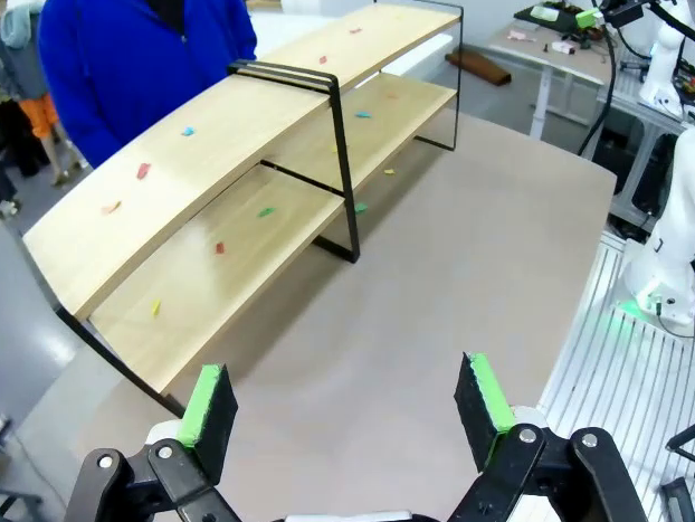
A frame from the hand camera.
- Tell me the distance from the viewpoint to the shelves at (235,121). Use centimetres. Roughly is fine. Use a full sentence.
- The photo places the shelves at (235,121) at a depth of 48 cm.
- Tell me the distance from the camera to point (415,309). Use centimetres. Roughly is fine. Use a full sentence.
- From where the picture was taken, point (415,309) is about 68 cm away.
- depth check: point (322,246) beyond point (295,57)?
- Yes
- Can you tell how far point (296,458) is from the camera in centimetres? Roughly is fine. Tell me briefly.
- Point (296,458) is at a depth of 54 cm.
